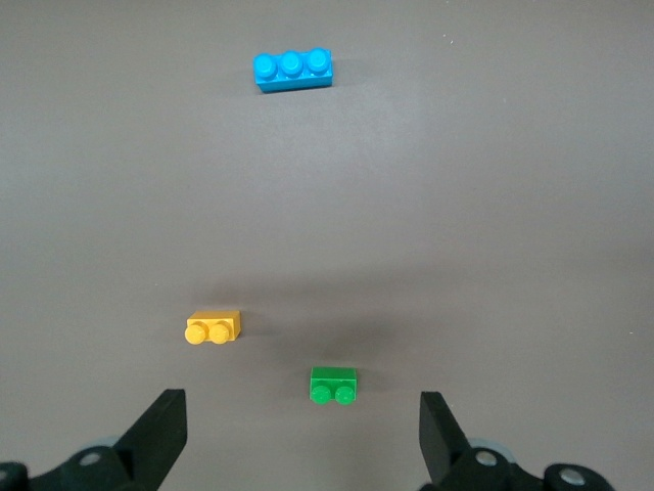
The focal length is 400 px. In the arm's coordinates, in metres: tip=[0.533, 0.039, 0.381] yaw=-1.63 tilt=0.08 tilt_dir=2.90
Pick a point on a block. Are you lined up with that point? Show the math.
Block: pixel (293, 71)
Spot straight below the gripper: (326, 247)
Offset right in the image: about -0.033 m
Offset up in the image: about 0.220 m
Image right, in the arm's axes = (cos(yaw), sin(yaw)) = (cos(-1.63), sin(-1.63)) = (-0.059, -0.998)
Image up, in the arm's axes = (-sin(yaw), cos(yaw)) = (0.998, -0.059)
Move = offset right * image right + offset up * image up = -0.033 * (-0.059, -0.998) + 0.220 * (0.998, -0.059) = (0.222, 0.020) m
Target = tip + move = (0.533, 0.039) + (0.222, 0.020) = (0.755, 0.059) m
Distance to move = sqrt(0.222^2 + 0.020^2) = 0.223 m
Lined up (within 0.02 m)? 0.223 >= 0.02, so no
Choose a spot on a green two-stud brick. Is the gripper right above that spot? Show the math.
Green two-stud brick: pixel (332, 383)
Spot straight below the gripper: (326, 247)
Offset right in the image: about 0.004 m
Offset up in the image: about -0.177 m
Image right, in the arm's axes = (cos(yaw), sin(yaw)) = (cos(-1.63), sin(-1.63)) = (-0.059, -0.998)
Image up, in the arm's axes = (-sin(yaw), cos(yaw)) = (0.998, -0.059)
Move = offset right * image right + offset up * image up = 0.004 * (-0.059, -0.998) + (-0.177) * (0.998, -0.059) = (-0.177, 0.006) m
Target = tip + move = (0.533, 0.039) + (-0.177, 0.006) = (0.356, 0.045) m
Distance to move = sqrt((-0.177)^2 + 0.006^2) = 0.177 m
Lined up (within 0.02 m)? 0.177 >= 0.02, so no
